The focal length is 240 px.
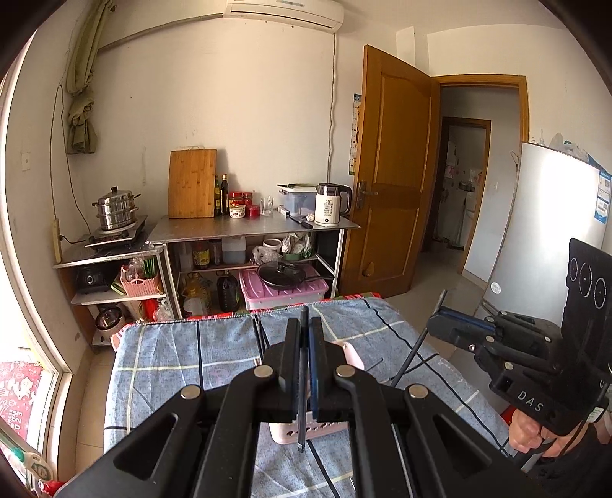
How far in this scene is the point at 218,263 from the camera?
4.942 ft

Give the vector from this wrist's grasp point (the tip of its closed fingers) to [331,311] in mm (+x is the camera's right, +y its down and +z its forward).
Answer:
(80, 99, 522)

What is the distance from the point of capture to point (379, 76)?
1097 mm

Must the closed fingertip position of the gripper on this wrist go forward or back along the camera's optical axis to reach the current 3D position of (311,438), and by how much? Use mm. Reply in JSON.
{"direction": "forward", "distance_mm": 192}

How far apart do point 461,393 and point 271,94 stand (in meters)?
1.762

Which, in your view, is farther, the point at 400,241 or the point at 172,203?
the point at 400,241

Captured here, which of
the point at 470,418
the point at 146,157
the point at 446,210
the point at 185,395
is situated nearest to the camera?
the point at 185,395

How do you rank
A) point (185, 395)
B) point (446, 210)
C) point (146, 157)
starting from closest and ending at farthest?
point (185, 395), point (146, 157), point (446, 210)

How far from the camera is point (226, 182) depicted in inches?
54.57

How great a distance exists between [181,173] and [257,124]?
0.578 meters

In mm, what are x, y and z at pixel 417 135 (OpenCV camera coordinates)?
(840, -936, 1388)

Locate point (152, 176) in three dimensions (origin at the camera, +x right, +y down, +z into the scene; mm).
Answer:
(-962, -556, 1213)

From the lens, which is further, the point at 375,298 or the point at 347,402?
the point at 375,298

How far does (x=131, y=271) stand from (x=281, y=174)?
1137 mm

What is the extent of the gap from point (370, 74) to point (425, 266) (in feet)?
7.587

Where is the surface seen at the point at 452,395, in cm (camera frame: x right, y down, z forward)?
(32.9, 28.9, 37.9)

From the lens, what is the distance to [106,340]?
3.456 feet

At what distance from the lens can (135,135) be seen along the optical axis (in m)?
1.043

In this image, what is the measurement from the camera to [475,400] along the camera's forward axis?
0.352 metres

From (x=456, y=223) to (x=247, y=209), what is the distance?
355.2 centimetres

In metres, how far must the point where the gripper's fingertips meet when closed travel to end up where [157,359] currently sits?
0.477

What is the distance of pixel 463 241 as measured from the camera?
337.8cm

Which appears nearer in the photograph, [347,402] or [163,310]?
[347,402]

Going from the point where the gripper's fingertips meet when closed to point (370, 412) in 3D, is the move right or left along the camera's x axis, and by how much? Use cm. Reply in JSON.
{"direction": "right", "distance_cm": 2.1}

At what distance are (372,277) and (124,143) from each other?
2.049 metres

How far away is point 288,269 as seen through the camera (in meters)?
1.471

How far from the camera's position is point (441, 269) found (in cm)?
262.9
